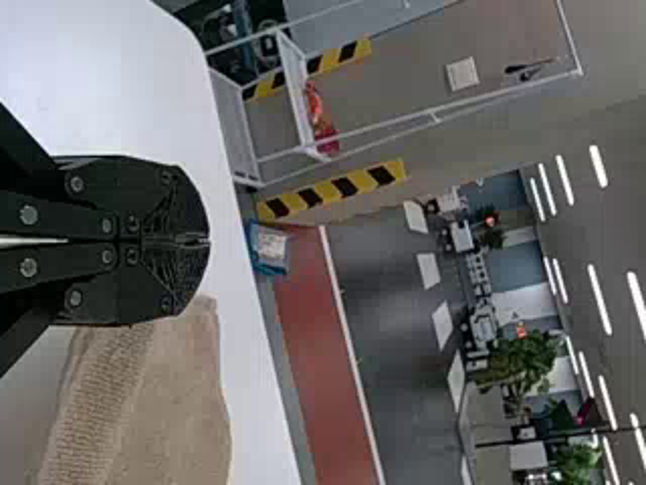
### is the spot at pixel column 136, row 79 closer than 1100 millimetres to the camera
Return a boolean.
true

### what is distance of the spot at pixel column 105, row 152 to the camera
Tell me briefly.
The range from the camera to the spot at pixel column 105, row 152 is 15.2 inches.

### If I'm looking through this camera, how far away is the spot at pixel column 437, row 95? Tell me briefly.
The camera is separated from the spot at pixel column 437, row 95 by 77.5 inches.

